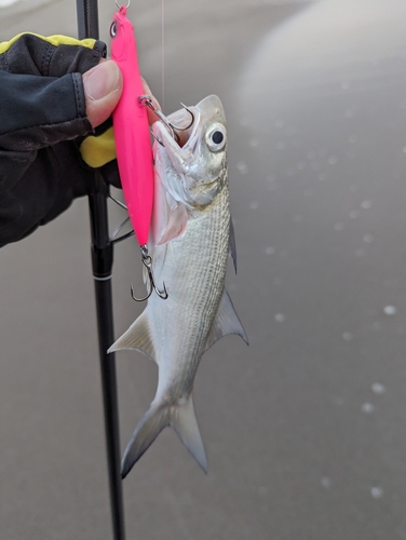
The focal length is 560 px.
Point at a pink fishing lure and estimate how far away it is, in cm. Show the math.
Position in the image: (132, 129)
Edges: (121, 8), (143, 243)
Apparent size = √((143 − 121)² + (243 − 8)²) = 236 px
Physical size ≈ 9.0 cm
Distance = focal length × physical size / apparent size = 560 × 9.0 / 236 = 21.4 cm
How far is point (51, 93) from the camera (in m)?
0.207
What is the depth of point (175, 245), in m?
0.237
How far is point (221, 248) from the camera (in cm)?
24.3
